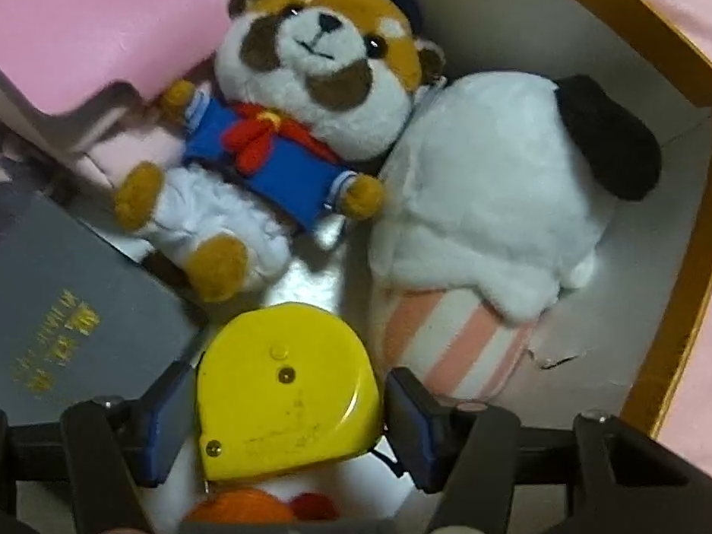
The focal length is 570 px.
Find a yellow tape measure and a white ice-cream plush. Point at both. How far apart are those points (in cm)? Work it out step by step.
Yellow tape measure: at (287, 393), depth ≈ 13.4 cm
White ice-cream plush: at (500, 203), depth ≈ 15.1 cm
Offset across the image ≈ 7.5 cm
Depth offset = 15.1 - 13.4 = 1.7 cm
Straight-line distance = √(offset across the image² + depth offset²) = √(7.5² + 1.7²) = 7.7 cm
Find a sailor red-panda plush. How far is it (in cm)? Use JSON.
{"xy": [302, 112], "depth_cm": 16.9}
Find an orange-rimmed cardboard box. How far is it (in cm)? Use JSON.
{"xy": [669, 38], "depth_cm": 13.3}
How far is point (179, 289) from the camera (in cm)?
18.3
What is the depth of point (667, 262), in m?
0.134
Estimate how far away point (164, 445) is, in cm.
9.7
